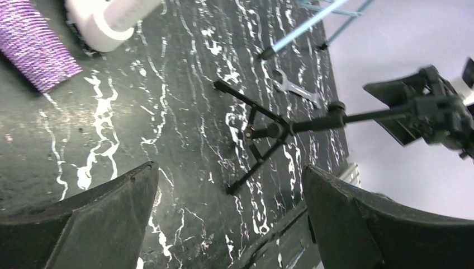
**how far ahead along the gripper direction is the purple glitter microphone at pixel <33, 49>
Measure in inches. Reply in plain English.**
To be level with the purple glitter microphone at pixel <33, 49>, the gripper must still advance 3.4 inches.

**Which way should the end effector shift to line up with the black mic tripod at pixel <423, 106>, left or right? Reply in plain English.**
To grasp the black mic tripod at pixel <423, 106>, the jaws have to slide right.

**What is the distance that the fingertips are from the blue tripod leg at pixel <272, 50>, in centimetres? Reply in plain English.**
The Euclidean distance from the gripper fingertips to the blue tripod leg at pixel <272, 50> is 36.1 centimetres.

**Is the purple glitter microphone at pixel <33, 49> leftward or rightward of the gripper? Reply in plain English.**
The side of the gripper that the purple glitter microphone at pixel <33, 49> is on is the left.

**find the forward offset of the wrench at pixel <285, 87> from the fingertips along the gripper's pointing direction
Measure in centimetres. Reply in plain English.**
Only counting the approach direction, the wrench at pixel <285, 87> is forward of the fingertip plane by 33.0 centimetres.

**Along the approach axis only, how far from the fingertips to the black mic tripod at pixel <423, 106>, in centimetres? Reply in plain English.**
Only counting the approach direction, the black mic tripod at pixel <423, 106> is forward of the fingertip plane by 9.8 centimetres.

